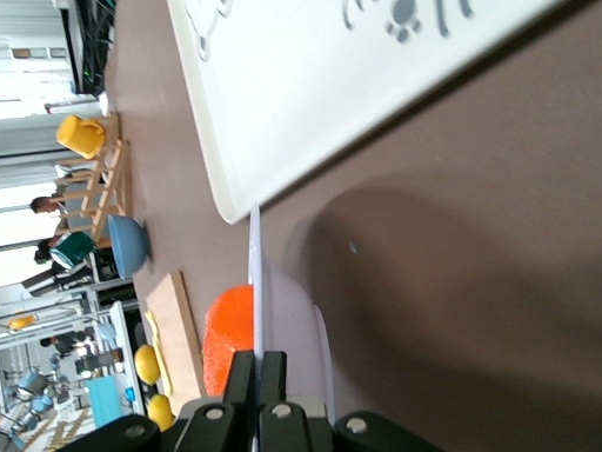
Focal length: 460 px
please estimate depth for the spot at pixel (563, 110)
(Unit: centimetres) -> approx. 14 centimetres
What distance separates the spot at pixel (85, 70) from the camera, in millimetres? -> approx. 1043 millimetres
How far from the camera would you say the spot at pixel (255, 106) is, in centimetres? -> approx. 33 centimetres
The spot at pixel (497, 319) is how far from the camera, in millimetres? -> approx. 184 millimetres
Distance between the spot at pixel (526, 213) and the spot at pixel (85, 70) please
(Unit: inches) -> approx. 44 inches
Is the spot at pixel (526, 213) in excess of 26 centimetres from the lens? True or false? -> false
